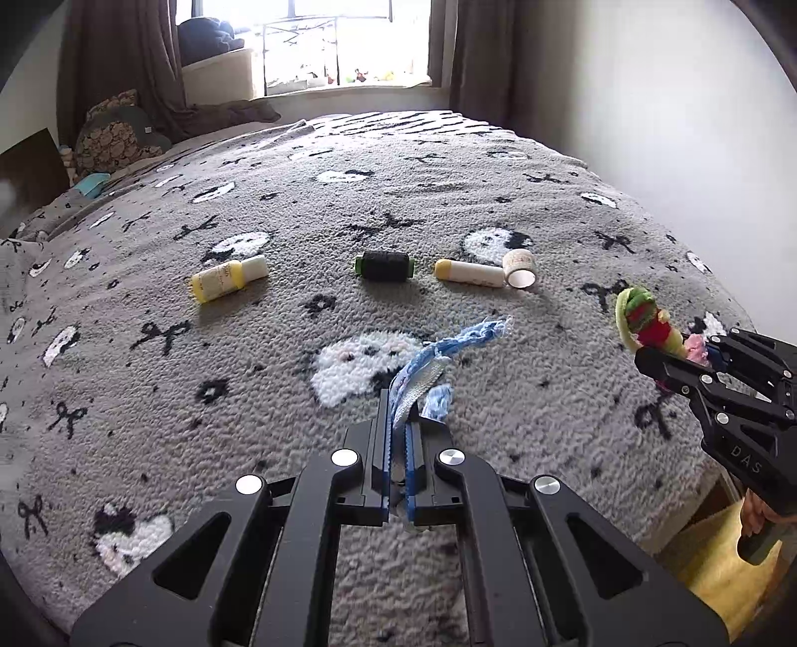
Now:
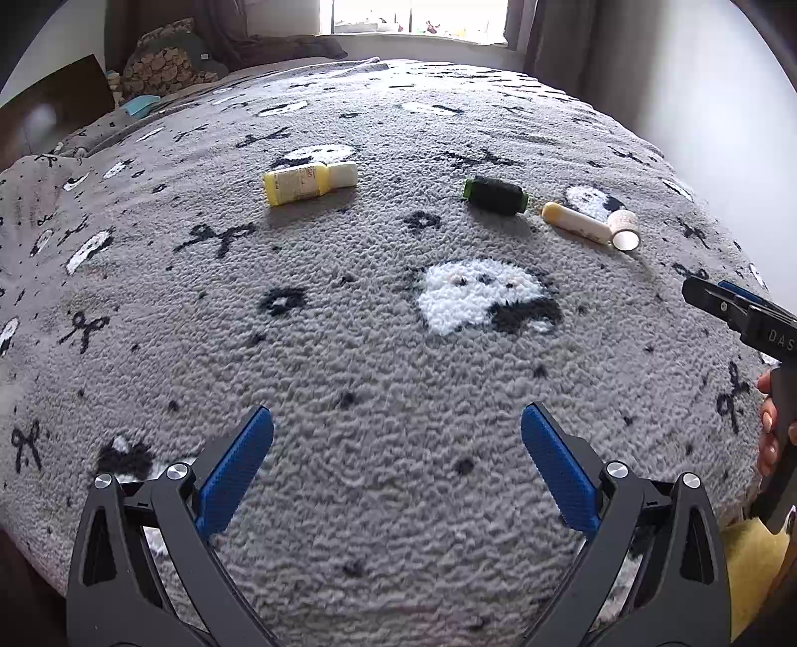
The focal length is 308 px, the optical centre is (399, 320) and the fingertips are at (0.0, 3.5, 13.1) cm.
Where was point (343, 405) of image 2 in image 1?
[258, 470]
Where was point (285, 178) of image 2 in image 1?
[208, 280]
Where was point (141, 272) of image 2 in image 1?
[107, 368]
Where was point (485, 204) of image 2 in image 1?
[375, 277]
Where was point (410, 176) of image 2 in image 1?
[313, 259]
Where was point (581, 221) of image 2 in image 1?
[472, 272]
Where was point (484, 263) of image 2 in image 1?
[371, 336]
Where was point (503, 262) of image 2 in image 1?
[388, 331]
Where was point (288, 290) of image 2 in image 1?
[215, 382]
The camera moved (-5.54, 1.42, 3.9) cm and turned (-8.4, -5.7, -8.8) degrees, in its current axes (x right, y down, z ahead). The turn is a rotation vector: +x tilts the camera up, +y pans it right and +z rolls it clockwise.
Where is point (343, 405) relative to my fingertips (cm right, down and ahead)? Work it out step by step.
Match in image 1: (258, 470)
Lens distortion: too large to triangulate
Estimated depth ~ 14.0 cm
Right of the camera = (x - centre x) * depth / focal length = (343 - 399) * 14.0 / 308 = -2.5 cm
Down from the camera = (y - centre y) * depth / focal length = (405 - 320) * 14.0 / 308 = 3.9 cm
From the fingertips = (right, down, depth) - fingertips = (-2.5, 3.9, 14.0) - (0.0, 3.5, 13.1) = (-2.5, 0.4, 0.9) cm
Between the fingers? maybe
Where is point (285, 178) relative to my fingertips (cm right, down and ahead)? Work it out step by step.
Match in image 1: (208, 280)
Lens distortion: too large to triangulate
Estimated depth ~ 22.5 cm
Right of the camera ~ -9.5 cm
Down from the camera ~ -11.8 cm
From the fingertips = (right, down, depth) - fingertips = (-9.5, -11.8, 22.5) - (0.0, 3.5, 13.1) = (-9.5, -15.3, 9.4) cm
Between the fingers? no
